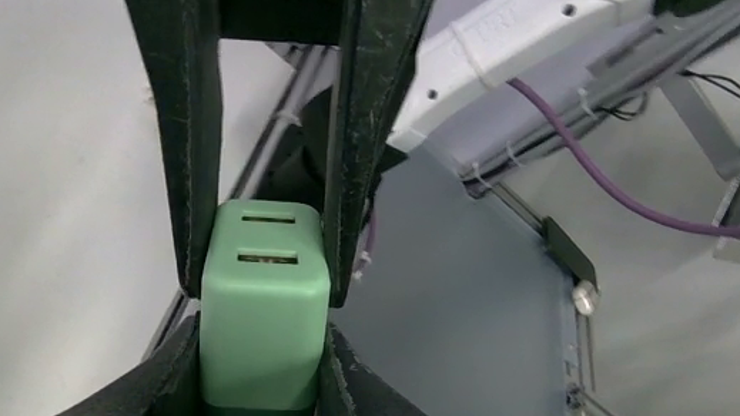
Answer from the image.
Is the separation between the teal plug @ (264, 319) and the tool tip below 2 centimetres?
No.
